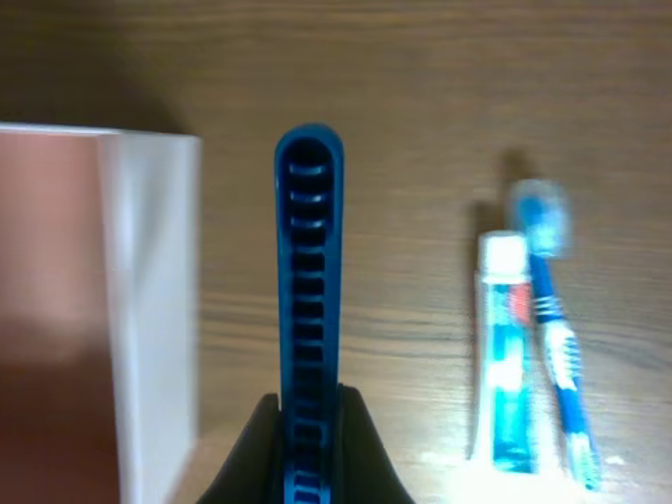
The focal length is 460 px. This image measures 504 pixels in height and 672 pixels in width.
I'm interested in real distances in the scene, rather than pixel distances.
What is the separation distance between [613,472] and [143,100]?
0.344 m

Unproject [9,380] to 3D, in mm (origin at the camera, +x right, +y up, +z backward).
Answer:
(-210, -83, -271)

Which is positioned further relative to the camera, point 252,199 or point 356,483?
point 252,199

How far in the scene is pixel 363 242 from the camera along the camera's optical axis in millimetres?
252

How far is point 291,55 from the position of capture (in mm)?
230

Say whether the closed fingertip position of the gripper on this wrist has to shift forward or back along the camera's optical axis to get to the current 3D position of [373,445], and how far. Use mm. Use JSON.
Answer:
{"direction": "back", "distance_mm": 23}

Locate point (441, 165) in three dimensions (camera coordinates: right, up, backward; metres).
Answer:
(0.054, 0.045, -0.243)

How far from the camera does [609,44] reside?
0.231 meters

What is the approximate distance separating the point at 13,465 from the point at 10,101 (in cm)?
20.9

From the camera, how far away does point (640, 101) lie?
0.237m

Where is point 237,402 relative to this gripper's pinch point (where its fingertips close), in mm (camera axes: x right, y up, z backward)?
(-51, -58, -180)

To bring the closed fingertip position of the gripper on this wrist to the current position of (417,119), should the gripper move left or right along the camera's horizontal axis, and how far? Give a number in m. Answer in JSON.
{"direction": "right", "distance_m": 0.051}

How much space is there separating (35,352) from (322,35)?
0.253m

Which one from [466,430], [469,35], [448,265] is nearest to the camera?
[469,35]

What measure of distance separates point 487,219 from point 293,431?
0.627 feet

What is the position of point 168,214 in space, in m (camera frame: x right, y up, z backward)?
(-0.076, 0.017, -0.200)

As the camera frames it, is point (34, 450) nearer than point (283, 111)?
No

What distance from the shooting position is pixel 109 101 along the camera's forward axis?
0.768ft

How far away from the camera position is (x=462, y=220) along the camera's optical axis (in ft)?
0.819

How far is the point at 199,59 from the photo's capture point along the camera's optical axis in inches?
9.06

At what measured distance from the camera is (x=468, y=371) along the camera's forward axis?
0.270 m

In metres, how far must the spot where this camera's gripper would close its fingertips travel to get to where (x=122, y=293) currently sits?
0.100

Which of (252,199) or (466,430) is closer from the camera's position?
(252,199)

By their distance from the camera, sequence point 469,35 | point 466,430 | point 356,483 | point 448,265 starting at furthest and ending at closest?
point 466,430
point 448,265
point 469,35
point 356,483

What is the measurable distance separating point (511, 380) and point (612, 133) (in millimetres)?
135

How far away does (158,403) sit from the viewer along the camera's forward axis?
0.202m
